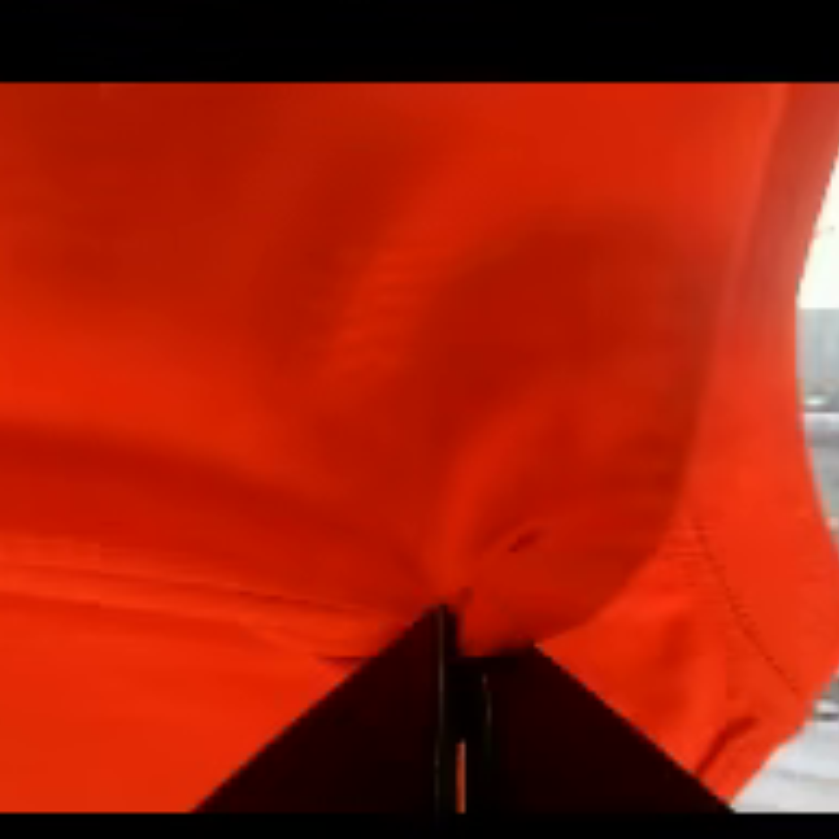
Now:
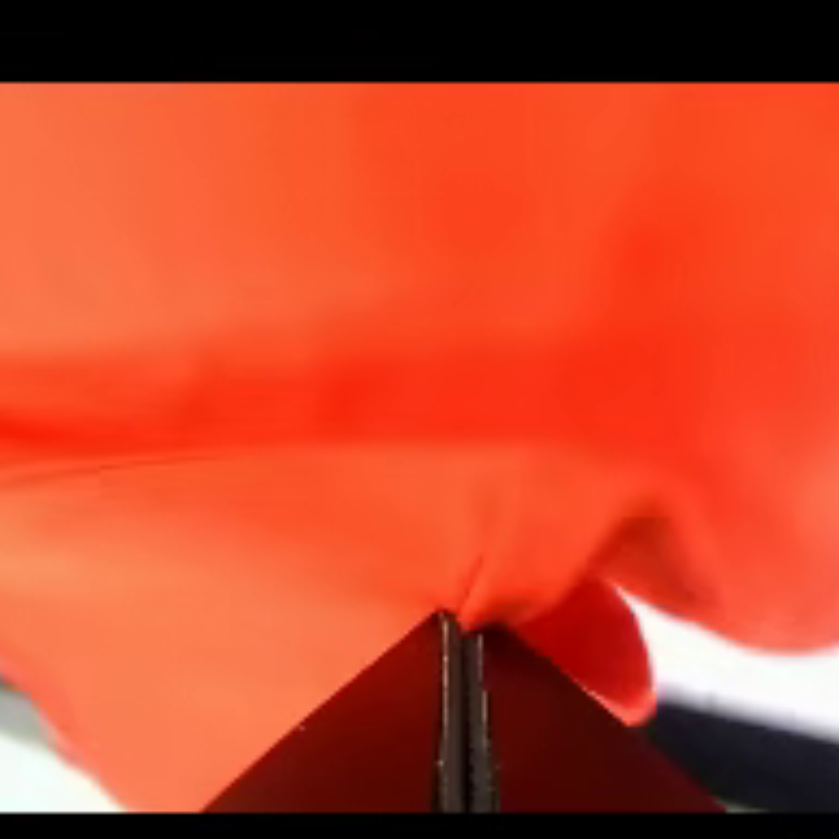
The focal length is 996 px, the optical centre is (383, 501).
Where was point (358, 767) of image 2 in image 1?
on the gripper
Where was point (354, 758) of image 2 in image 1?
on the gripper
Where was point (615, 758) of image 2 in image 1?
on the gripper
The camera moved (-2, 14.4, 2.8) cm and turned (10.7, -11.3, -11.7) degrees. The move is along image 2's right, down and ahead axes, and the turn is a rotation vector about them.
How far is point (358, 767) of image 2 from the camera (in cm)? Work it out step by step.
Match in image 1: it moves with the camera, so can't triangulate
Depth ~ 11.1 cm
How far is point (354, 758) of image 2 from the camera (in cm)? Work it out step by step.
Match in image 1: it moves with the camera, so can't triangulate
Depth ~ 11.3 cm
